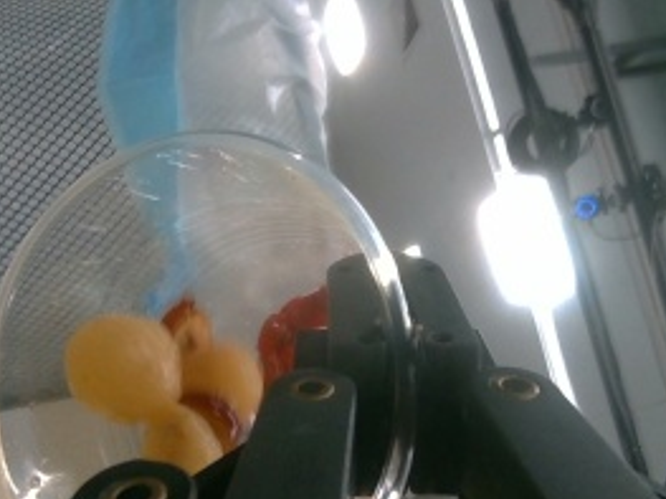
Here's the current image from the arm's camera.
From the camera's viewpoint, the farther of the spot at x=277, y=409 and the spot at x=302, y=31 is the spot at x=302, y=31.
distance from the spot at x=277, y=409 to the spot at x=302, y=31 is roughly 17 cm
The distance between the lens and the spot at x=44, y=79 is 19 cm.
Compared with the spot at x=302, y=449, the spot at x=401, y=87 is farther from the lens by 325 cm.
The spot at x=472, y=454 appears at a camera distance of 7 cm.
The distance between the camera and the spot at x=284, y=82 comes out to 19 cm.
